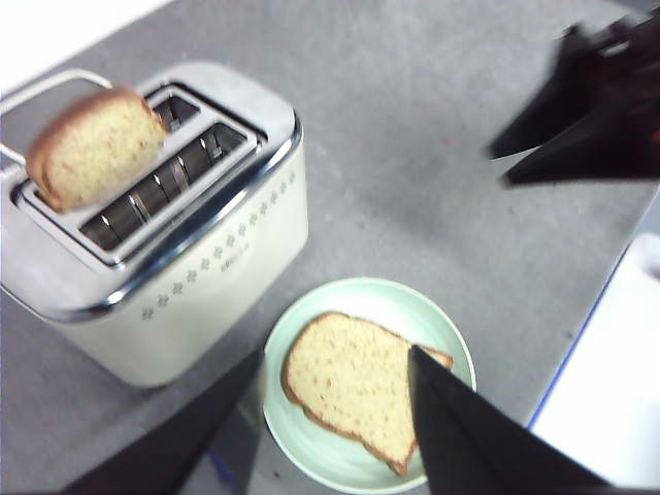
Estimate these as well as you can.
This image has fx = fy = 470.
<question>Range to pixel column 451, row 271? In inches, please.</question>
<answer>Approximately 20.9 in.</answer>
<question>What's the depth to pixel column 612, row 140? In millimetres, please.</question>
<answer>About 259 mm from the camera.</answer>
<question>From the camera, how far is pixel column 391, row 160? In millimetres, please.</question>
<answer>Its depth is about 620 mm.</answer>
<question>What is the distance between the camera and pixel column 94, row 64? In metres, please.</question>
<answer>I'd say 0.705 m.</answer>
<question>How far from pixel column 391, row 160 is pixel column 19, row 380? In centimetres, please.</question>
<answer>Close to 48.2 cm.</answer>
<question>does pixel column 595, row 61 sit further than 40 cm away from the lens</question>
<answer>nope</answer>
